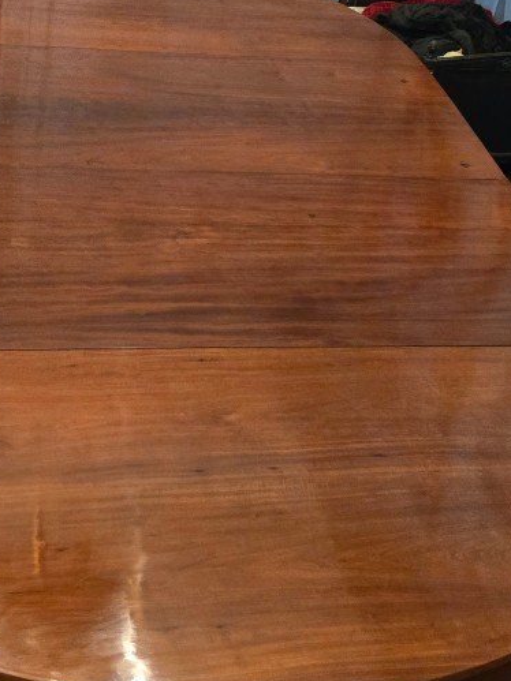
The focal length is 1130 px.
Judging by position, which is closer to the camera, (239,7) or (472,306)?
(472,306)

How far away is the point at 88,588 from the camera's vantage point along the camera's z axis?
115cm

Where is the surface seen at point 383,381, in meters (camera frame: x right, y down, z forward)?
(0.16, 0.05, 1.47)

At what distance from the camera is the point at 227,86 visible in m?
2.10

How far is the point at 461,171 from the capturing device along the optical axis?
198 cm

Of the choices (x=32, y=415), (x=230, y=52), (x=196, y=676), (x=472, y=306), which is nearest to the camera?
(x=196, y=676)

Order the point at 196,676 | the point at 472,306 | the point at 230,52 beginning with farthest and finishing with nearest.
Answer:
1. the point at 230,52
2. the point at 472,306
3. the point at 196,676

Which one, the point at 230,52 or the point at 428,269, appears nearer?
the point at 428,269

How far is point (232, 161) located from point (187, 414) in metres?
0.64

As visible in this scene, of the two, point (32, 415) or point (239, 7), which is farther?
point (239, 7)

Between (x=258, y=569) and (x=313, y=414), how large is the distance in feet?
0.84

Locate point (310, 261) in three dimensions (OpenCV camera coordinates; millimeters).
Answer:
(81, -118, 1664)

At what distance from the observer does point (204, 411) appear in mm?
1368

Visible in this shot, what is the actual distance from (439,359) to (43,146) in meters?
0.74

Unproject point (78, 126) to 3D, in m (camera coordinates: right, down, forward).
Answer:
(-0.30, -0.36, 1.88)

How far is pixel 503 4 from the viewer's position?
4112 mm

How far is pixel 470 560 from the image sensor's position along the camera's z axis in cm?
126

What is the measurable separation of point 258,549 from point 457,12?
9.38 ft

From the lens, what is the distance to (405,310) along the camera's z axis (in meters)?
1.61

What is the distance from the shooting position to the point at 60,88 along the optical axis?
6.48 ft

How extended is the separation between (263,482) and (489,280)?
0.59 metres

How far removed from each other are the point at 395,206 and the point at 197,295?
1.47 ft

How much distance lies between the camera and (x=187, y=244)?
1.65 m
